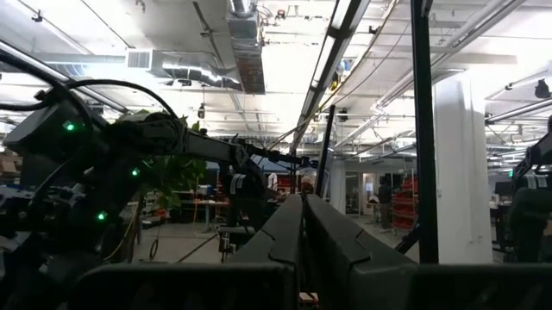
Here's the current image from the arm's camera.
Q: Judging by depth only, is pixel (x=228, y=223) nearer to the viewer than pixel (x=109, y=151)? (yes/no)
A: No.
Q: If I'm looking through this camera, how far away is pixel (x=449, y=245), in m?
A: Approx. 3.44 m.
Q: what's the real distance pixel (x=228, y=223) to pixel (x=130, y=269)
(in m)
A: Approx. 1.21 m.
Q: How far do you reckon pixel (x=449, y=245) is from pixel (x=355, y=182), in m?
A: Approx. 2.00 m.
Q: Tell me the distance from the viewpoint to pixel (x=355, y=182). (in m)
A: Approx. 5.20 m.
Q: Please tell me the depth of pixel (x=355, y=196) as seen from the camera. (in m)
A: Approx. 5.16 m.
